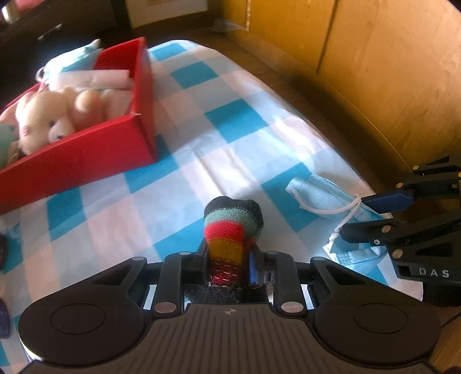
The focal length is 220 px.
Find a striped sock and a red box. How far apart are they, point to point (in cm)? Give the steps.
Striped sock: at (234, 223), depth ≈ 12.9 cm
Red box: at (120, 144), depth ≈ 16.7 cm
Offset across the image ≈ 11.5 cm
Depth offset = 16.7 - 12.9 = 3.8 cm
Total distance = √(offset across the image² + depth offset²) = √(11.5² + 3.8²) = 12.1 cm
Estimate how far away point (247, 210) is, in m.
0.133
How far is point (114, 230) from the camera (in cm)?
17.6
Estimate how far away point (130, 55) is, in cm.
23.7
